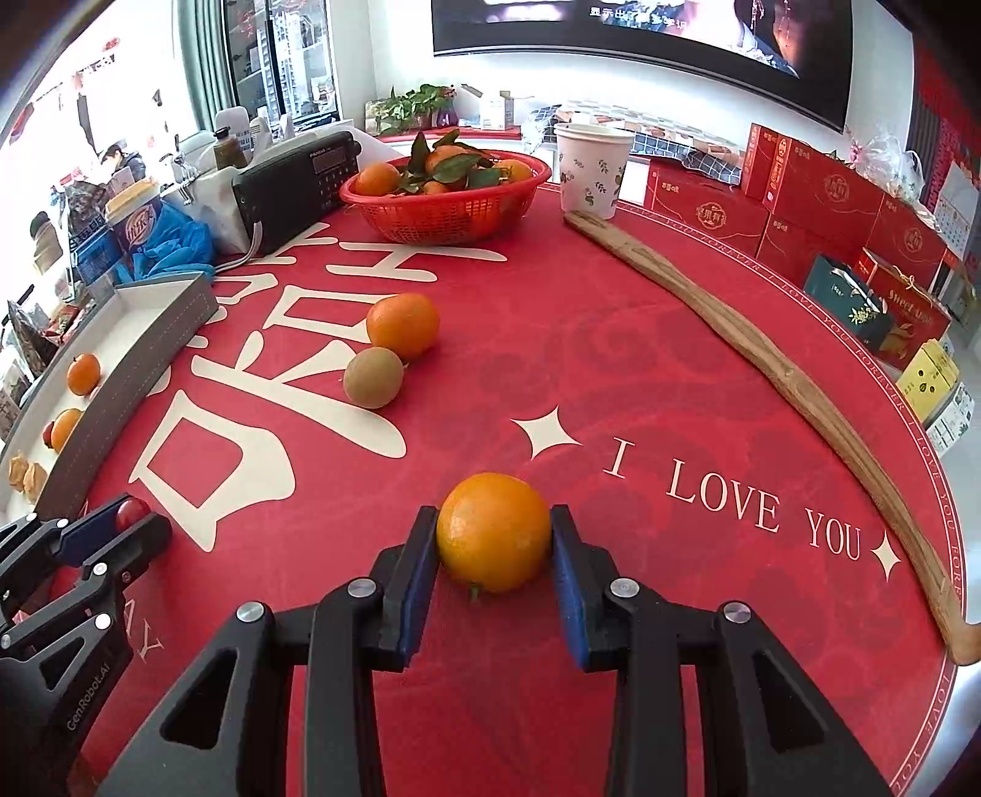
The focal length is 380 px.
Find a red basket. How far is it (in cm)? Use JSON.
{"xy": [461, 217], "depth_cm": 22.9}
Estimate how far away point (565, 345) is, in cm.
18.7
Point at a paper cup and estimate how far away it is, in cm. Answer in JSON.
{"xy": [594, 153], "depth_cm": 24.4}
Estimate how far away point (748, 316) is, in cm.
20.8
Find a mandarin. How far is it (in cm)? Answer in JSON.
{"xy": [495, 524], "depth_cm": 9.7}
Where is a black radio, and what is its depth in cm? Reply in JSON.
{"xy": [287, 192], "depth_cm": 26.8}
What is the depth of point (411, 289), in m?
0.225
